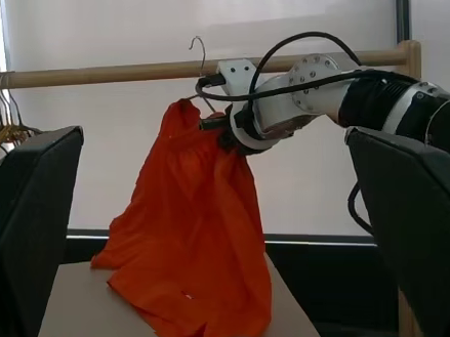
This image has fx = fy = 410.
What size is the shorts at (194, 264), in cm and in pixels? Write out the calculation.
Actual size ≈ 23.7 cm
Edges: (158, 336), (246, 161)
Size in pixels = √((246 − 158)² + (336 − 161)²) = 196 px
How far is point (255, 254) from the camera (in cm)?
49.2
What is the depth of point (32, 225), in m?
0.07
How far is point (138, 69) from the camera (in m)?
0.71
